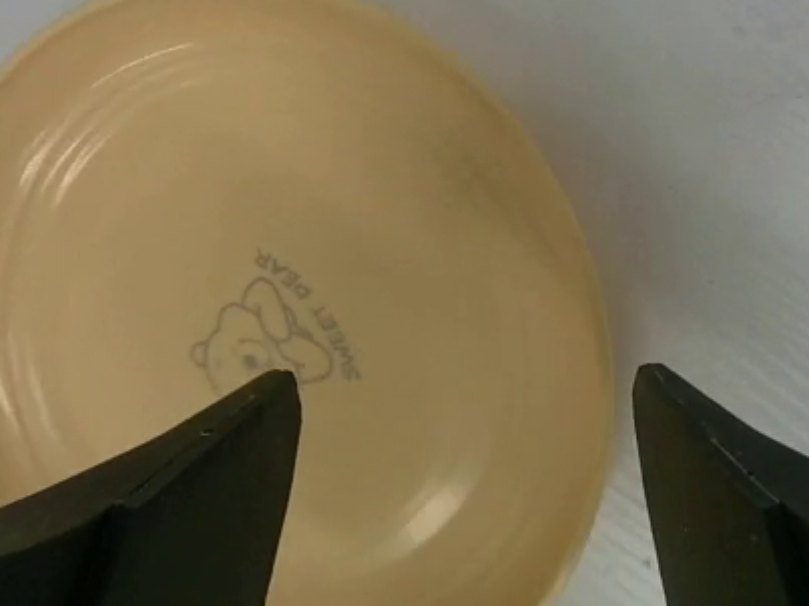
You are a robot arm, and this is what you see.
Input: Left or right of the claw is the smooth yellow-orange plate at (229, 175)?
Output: Left.
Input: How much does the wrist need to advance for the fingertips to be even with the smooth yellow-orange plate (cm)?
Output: About 8.1 cm.
